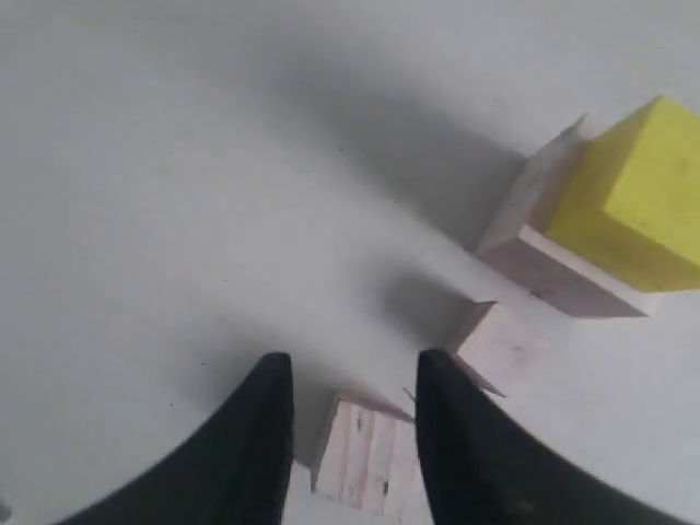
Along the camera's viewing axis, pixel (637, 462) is 340 mm out.
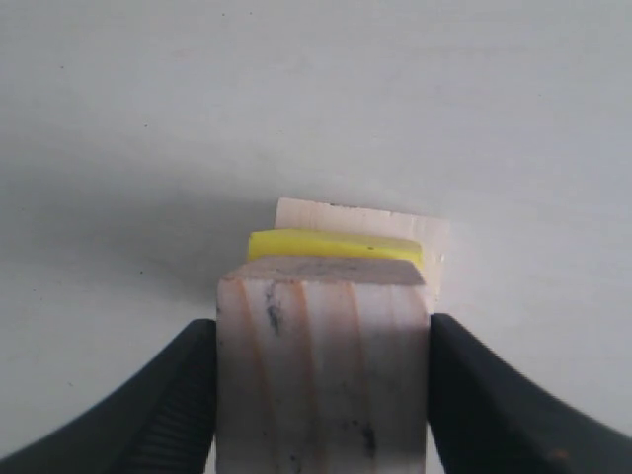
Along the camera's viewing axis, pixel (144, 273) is 334 mm out.
